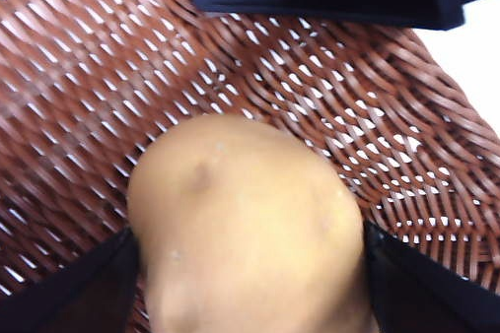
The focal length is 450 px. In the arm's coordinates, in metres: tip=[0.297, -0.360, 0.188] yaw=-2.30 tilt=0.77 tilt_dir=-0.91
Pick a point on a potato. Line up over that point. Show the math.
Potato: pixel (247, 223)
Going straight down, the gripper lands at: (250, 237)
Error right in the image ≈ -0.006 m
Error up in the image ≈ -0.003 m
Image right, in the arm's axes = (cos(yaw), sin(yaw)) = (cos(-2.30), sin(-2.30)) = (-0.666, -0.746)
Image up, in the arm's axes = (-sin(yaw), cos(yaw)) = (0.746, -0.666)
Move = error right · image right + error up · image up = -0.006 · (-0.666, -0.746) + (-0.003) · (0.746, -0.666) = (0.002, 0.006) m
New position = tip + move = (0.297, -0.360) + (0.002, 0.006) = (0.299, -0.354) m
Length of the move = √(0.002² + 0.006²) = 0.006 m
Lined up before the move (within 0.02 m)? 0.006 < 0.02, so yes
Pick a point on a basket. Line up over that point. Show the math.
Basket: pixel (73, 48)
Going straight down, the gripper lands at: (250, 237)
Error right in the image ≈ -0.066 m
Error up in the image ≈ 0.079 m
Image right, in the arm's axes = (cos(yaw), sin(yaw)) = (cos(-2.30), sin(-2.30)) = (-0.666, -0.746)
Image up, in the arm's axes = (-sin(yaw), cos(yaw)) = (0.746, -0.666)
Move = error right · image right + error up · image up = -0.066 · (-0.666, -0.746) + 0.079 · (0.746, -0.666) = (0.103, -0.003) m
New position = tip + move = (0.297, -0.360) + (0.103, -0.003) = (0.400, -0.363) m
Length of the move = √(0.103² + (-0.003)²) = 0.103 m
Lined up before the move (within 0.02 m)? 0.103 ≥ 0.02, so no
